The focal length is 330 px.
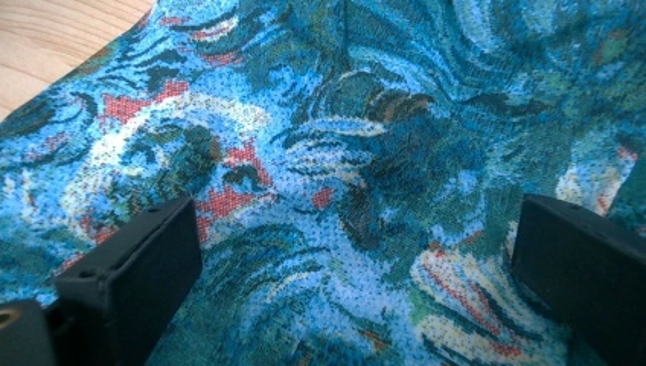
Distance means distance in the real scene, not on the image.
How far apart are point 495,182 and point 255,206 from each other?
2.71 inches

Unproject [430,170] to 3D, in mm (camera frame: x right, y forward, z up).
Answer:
(31, 95, 4)

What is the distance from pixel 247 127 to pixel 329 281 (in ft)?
0.169

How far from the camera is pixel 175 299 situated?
73mm

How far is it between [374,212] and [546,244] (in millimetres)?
40

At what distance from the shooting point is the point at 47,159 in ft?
0.290

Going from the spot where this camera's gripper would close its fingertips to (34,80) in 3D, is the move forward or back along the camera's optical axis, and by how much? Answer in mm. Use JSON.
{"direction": "forward", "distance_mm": 18}

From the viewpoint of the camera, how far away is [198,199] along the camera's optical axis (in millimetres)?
96

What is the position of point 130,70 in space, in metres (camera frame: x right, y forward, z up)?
(-0.059, 0.100, 0.034)

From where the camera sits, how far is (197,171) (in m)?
0.096

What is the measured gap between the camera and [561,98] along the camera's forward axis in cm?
9.4

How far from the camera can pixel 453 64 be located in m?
0.102

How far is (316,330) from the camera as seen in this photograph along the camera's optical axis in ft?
0.274

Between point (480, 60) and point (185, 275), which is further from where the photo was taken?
point (480, 60)

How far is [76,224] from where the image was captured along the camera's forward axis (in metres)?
0.087

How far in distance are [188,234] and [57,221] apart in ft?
0.125

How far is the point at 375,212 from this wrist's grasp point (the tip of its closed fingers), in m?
0.021

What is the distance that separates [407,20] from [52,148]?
11.1 cm

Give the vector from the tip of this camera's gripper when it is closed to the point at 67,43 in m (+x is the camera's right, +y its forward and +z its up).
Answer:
(-0.116, 0.026, 0.065)

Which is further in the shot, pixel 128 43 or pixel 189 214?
pixel 128 43

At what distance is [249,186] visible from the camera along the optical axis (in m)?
0.098

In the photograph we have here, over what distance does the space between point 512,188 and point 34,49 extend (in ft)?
0.614

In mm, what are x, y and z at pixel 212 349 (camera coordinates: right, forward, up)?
(-28, 84, -43)

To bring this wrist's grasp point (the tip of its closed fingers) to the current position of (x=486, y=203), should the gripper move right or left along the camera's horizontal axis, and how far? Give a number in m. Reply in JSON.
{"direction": "right", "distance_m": 0.036}
